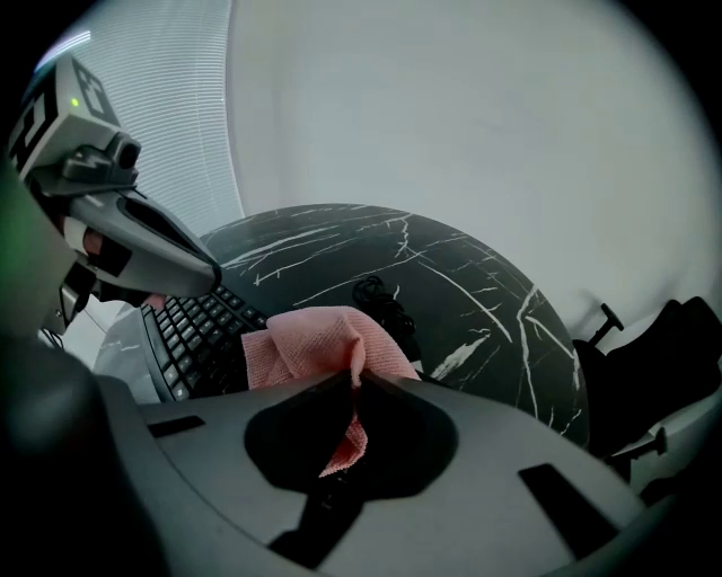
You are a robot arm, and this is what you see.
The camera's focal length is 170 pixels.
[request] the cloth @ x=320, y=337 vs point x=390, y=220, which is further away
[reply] point x=390, y=220
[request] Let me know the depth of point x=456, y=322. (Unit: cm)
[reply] roughly 17.9 cm
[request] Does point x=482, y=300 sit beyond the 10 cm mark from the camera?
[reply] yes
